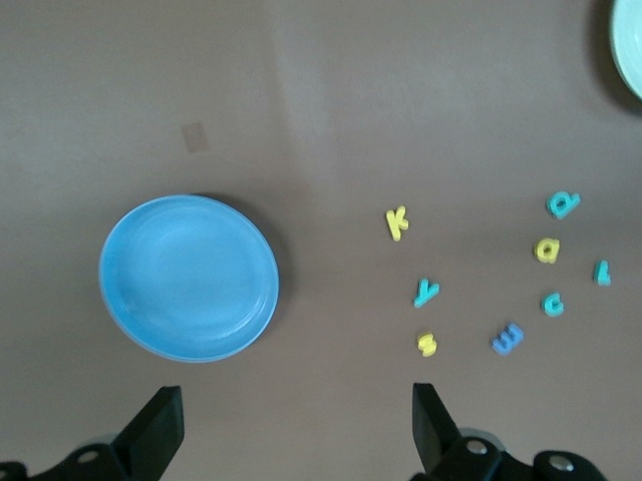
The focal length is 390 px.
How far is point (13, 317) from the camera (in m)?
0.464
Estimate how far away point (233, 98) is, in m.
0.406
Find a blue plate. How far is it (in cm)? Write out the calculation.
Pixel: (191, 275)
Edges: (99, 278), (278, 278)
Span in the image = 278 - 99 = 179 px
Actual span: about 19.7 cm
Depth = focal length * actual span / span in the image = 390 * 19.7 / 179 = 42.9 cm
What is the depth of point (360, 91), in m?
0.407
